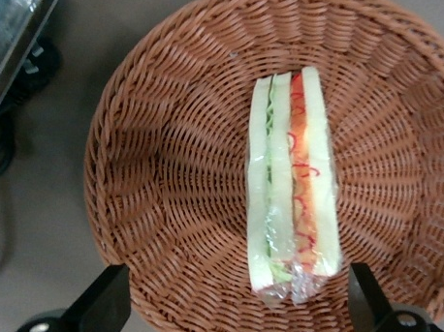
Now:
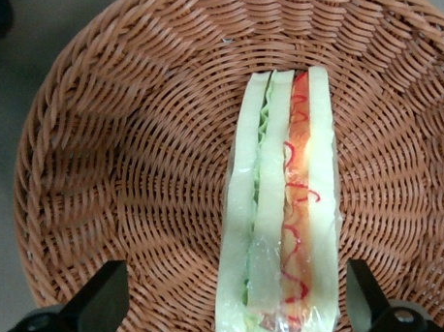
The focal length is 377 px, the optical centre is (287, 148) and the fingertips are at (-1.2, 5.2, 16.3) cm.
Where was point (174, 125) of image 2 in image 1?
[199, 129]
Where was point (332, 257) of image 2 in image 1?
[332, 216]
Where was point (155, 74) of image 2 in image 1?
[179, 90]
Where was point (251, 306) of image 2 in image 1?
[273, 257]
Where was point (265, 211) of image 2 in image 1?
[277, 188]
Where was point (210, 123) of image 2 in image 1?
[229, 124]
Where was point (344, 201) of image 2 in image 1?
[347, 175]
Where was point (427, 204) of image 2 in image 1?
[420, 169]
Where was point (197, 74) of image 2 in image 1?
[212, 85]
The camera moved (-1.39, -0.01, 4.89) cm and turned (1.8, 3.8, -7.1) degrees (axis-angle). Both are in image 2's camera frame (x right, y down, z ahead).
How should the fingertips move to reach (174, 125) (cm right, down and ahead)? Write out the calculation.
Match in image 1: (199, 129)
Lens distortion: small
Corrected for the turn = (199, 129) rotated by (-1.8, -3.8, 7.1) degrees = (175, 128)
Parallax in y = 128 - 125 = 3 px, too small to triangulate
Depth: about 24.5 cm
Right of the camera = (x - centre x) * depth / focal length = (174 - 287) * 24.5 / 377 = -7.3 cm
Down from the camera = (y - centre y) * depth / focal length = (125 - 148) * 24.5 / 377 = -1.5 cm
Offset = (right, down, depth) - fingertips = (-7.3, -1.5, 24.5) - (-1.2, 5.2, 16.3) = (-6.1, -6.7, 8.2) cm
Between the fingers? no
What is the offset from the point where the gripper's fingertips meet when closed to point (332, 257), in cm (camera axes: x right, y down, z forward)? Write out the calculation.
Match in image 1: (332, 216)
Lens distortion: small
Corrected for the turn = (332, 216) rotated by (-1.8, -3.8, 7.1) degrees = (298, 231)
Parallax in x = 298 - 332 = -34 px
Pixels from centre = 298 - 287 = 11 px
Depth = (focal length * move right - pixels from centre * move ahead) / parallax = (377 * (-1.39) - 11 * 4.89) / (-34) = (-524.03 - 53.79) / (-34) = -577.82 / (-34) = 17.0 cm
Right of the camera = (x - centre x) * depth / focal length = (332 - 287) * 17.0 / 377 = 2.0 cm
Down from the camera = (y - centre y) * depth / focal length = (257 - 148) * 17.0 / 377 = 4.9 cm
Offset = (right, down, depth) - fingertips = (2.0, 4.9, 17.0) - (-1.2, 5.2, 16.3) = (3.2, -0.3, 0.7) cm
Between the fingers? maybe
